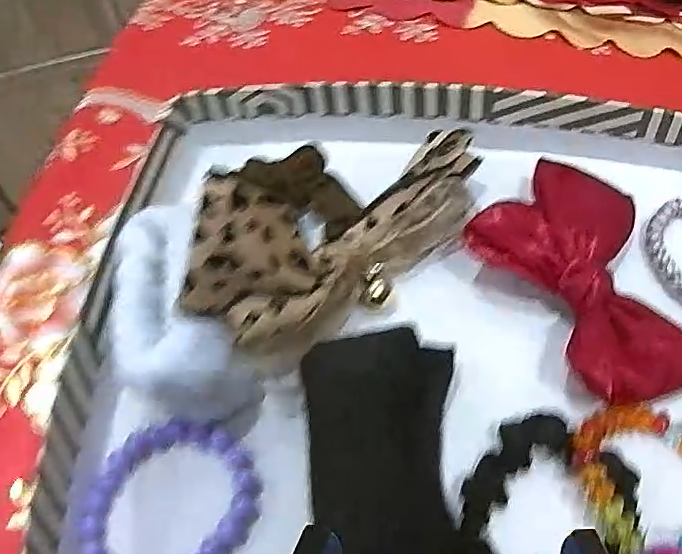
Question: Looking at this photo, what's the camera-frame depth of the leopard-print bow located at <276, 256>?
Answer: 20.7 centimeters

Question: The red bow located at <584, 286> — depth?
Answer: 21.3 centimeters

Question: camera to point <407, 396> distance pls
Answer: 19.6 centimeters

